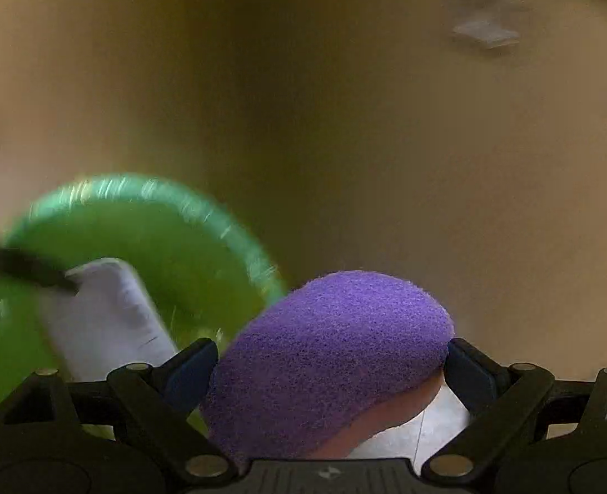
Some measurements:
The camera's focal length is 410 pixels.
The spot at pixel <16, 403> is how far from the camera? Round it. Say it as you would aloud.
Seven centimetres
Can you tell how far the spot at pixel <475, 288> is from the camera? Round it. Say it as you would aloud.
Thirty centimetres
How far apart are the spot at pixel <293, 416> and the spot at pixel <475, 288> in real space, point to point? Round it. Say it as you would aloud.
Twenty-three centimetres
